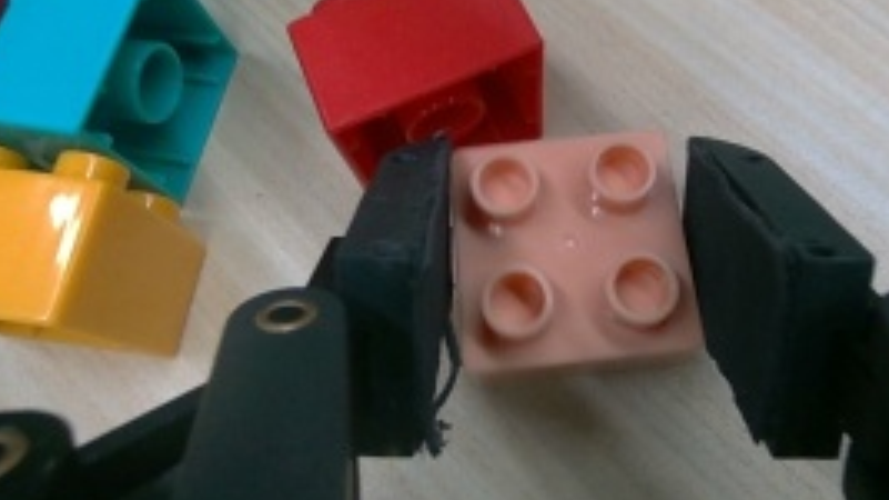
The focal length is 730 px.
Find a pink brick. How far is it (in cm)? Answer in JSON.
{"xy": [567, 255], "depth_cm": 8.9}
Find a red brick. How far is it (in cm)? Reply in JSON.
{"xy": [424, 55], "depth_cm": 9.8}
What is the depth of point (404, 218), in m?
0.076
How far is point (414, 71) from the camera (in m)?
0.097
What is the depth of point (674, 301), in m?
0.084
